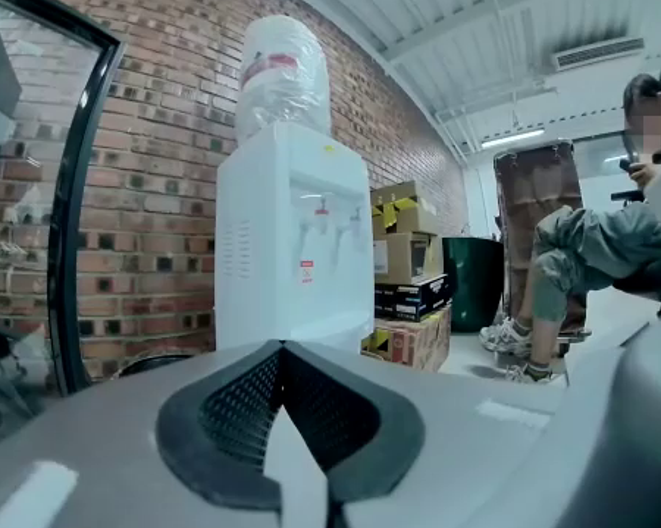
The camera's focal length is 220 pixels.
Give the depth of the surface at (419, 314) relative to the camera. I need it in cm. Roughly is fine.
96 cm
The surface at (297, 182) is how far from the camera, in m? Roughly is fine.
0.38 m
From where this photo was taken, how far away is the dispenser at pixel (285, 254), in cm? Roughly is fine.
36 cm
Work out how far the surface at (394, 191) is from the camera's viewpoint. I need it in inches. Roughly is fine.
39 in
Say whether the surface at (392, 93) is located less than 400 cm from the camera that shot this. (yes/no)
yes
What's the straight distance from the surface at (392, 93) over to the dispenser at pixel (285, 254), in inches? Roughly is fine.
96 in
